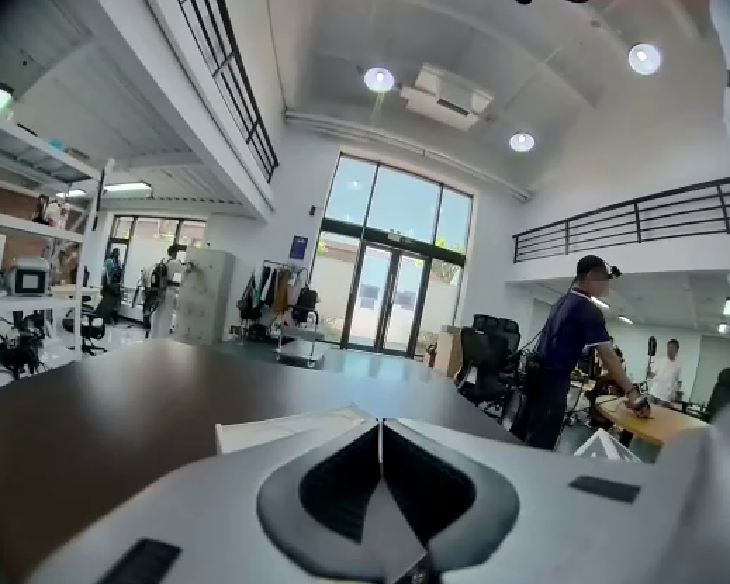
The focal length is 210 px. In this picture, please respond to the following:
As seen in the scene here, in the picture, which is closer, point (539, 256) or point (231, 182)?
point (231, 182)

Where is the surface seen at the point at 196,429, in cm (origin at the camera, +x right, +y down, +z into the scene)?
(-32.4, 24.8, 29.3)

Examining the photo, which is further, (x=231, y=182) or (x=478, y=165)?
(x=478, y=165)

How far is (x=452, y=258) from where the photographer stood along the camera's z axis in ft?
17.166

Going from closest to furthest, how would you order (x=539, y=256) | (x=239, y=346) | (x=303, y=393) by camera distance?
(x=303, y=393)
(x=239, y=346)
(x=539, y=256)

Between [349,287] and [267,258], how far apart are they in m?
1.897

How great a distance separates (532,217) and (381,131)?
4462 mm

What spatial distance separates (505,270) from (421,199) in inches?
118.54

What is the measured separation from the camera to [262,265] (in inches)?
164.63

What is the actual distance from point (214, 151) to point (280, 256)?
2.561 meters

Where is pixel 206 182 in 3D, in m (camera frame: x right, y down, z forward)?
(-2.894, -2.049, 3.232)

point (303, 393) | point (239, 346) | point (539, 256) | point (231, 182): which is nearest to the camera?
point (303, 393)

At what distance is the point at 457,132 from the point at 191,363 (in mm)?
6561

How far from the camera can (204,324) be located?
12.234 ft

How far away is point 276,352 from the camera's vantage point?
117.27 inches

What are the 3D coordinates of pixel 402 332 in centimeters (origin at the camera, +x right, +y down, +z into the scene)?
(92.6, 99.4, 504.6)

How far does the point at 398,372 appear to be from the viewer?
12.059 ft

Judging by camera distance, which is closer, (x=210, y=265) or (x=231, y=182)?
(x=231, y=182)

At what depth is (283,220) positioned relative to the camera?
4457mm

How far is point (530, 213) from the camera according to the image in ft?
15.710

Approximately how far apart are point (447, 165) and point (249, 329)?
6209mm

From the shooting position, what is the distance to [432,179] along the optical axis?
522.0 centimetres

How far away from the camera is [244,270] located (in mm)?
4300
